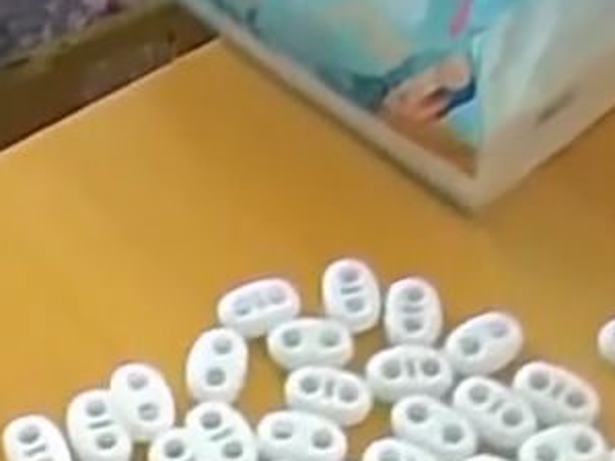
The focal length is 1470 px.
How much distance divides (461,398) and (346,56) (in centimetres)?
10.7

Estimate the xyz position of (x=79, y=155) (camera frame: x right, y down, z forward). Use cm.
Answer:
(-6.6, -2.2, 42.6)

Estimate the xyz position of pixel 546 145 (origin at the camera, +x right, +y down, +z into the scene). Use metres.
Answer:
(0.068, -0.024, 0.429)

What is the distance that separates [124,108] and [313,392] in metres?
0.118

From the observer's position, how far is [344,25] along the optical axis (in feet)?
1.396

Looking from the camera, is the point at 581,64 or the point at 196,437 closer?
the point at 196,437

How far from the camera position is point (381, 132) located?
1.390 ft

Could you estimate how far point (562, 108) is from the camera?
0.424 m

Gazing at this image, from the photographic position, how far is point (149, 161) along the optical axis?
16.72 inches

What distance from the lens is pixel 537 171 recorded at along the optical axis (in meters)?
0.432

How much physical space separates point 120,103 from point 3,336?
0.095 meters

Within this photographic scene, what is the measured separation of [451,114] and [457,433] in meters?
0.089

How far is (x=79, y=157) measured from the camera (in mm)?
426

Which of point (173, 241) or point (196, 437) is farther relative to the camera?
point (173, 241)

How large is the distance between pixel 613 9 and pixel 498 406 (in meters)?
0.117

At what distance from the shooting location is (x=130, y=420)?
1.205 feet

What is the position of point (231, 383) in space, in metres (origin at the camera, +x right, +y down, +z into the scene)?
(-0.020, 0.039, 0.379)

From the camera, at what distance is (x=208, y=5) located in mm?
449

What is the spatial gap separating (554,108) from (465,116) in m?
0.032

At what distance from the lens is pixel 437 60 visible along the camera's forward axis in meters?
0.404
